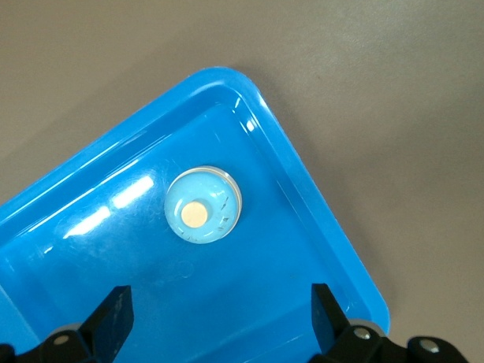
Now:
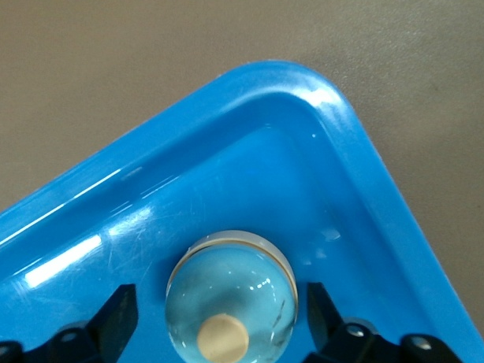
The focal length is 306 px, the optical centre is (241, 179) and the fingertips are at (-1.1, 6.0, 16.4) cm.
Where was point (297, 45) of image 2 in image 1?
[237, 54]
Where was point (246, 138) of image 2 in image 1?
[207, 111]
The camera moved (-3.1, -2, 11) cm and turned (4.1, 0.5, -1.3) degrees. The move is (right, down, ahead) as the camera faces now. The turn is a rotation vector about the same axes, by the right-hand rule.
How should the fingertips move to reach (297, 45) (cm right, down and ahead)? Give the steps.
Match in image 1: (237, 54)
Lens distortion: small
Without the rotation = (237, 54) rotated by (-4.1, -0.5, 1.3) degrees = (237, 79)
Disparity in x = 237 - 297 = -60 px
Pixels from centre = 237 - 241 = -4 px
Depth = (focal length * move right - pixels from centre * move ahead) / disparity = (306 * (-3.1) - (-4) * 11) / (-60) = (-948.6 - (-44)) / (-60) = -904.6 / (-60) = 15.1 cm
Right of the camera = (x - centre x) * depth / focal length = (297 - 241) * 15.1 / 306 = 2.8 cm
Down from the camera = (y - centre y) * depth / focal length = (45 - 179) * 15.1 / 306 = -6.6 cm
From the fingertips = (right, down, depth) - fingertips = (2.8, -6.6, 15.1) - (-1.1, 6.0, 16.4) = (3.9, -12.6, -1.3) cm
Would the fingertips close on that exact spot? no
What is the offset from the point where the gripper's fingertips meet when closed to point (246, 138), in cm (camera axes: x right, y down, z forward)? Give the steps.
Match in image 1: (207, 111)
Lens distortion: small
Without the rotation = (207, 111) rotated by (-4.1, -0.5, 1.3) degrees = (206, 133)
Disparity in x = 206 - 246 = -40 px
Pixels from centre = 206 - 241 = -35 px
Depth = (focal length * move right - pixels from centre * move ahead) / disparity = (306 * (-3.1) - (-35) * 11) / (-40) = (-948.6 - (-385)) / (-40) = -563.6 / (-40) = 14.1 cm
Right of the camera = (x - centre x) * depth / focal length = (246 - 241) * 14.1 / 306 = 0.2 cm
Down from the camera = (y - centre y) * depth / focal length = (138 - 179) * 14.1 / 306 = -1.9 cm
From the fingertips = (right, down, depth) - fingertips = (0.2, -1.9, 14.1) - (-1.1, 6.0, 16.4) = (1.3, -7.9, -2.3) cm
Would the fingertips close on that exact spot? no
